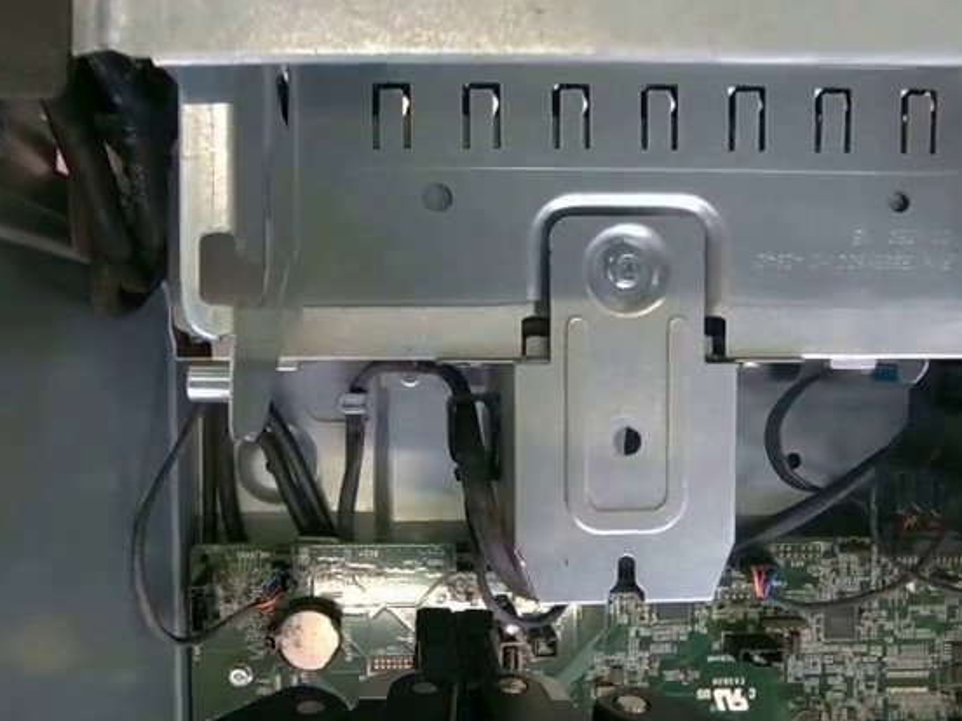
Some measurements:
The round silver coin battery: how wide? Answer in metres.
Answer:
0.023 metres
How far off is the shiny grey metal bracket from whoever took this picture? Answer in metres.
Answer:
0.148 metres
